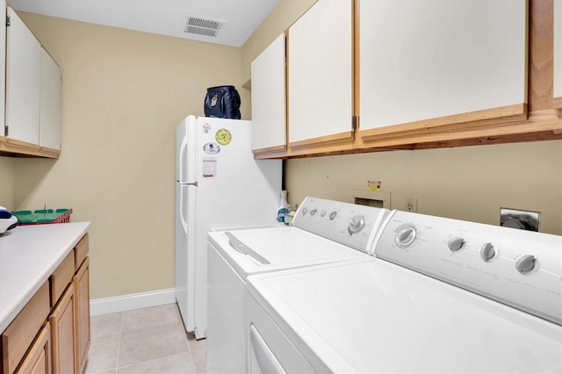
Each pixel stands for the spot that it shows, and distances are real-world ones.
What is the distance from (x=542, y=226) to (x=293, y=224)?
45.8 inches

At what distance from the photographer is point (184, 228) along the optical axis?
231 centimetres

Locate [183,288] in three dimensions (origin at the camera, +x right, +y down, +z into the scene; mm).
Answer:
(-784, 820, 2441)

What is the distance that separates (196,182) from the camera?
2221mm

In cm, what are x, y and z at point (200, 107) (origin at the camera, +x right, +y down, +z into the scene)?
(-82, -81, 307)

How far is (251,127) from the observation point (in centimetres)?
238

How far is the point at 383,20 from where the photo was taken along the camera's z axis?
3.57 ft

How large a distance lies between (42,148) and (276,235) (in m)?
1.82

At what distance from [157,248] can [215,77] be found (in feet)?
5.95

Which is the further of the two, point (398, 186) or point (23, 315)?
point (398, 186)

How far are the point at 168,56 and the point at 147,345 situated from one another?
2.54 m

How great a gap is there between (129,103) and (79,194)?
36.8 inches

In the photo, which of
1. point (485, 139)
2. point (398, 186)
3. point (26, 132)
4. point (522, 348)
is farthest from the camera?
point (26, 132)

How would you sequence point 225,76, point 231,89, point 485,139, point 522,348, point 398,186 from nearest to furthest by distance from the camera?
1. point 522,348
2. point 485,139
3. point 398,186
4. point 231,89
5. point 225,76

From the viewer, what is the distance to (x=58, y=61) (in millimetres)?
2574

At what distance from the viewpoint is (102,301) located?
2738 millimetres

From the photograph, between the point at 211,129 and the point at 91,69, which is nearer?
the point at 211,129

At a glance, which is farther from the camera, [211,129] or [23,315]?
[211,129]

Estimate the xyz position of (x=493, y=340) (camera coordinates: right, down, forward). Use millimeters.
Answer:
(453, 327, 646)

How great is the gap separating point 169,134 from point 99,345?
1850 millimetres

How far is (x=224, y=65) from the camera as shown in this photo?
3137 mm

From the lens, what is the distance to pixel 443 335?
2.16 ft

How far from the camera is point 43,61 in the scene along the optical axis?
2131 mm
